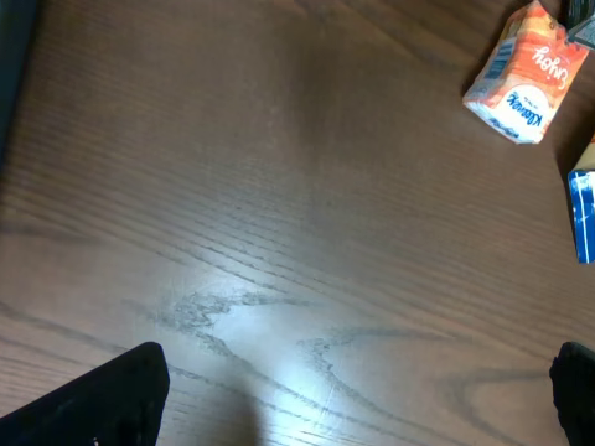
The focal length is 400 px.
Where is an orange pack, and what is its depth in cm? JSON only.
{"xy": [517, 92], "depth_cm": 24.6}
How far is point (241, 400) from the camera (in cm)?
28.6
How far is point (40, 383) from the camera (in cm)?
26.5
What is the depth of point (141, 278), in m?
0.264
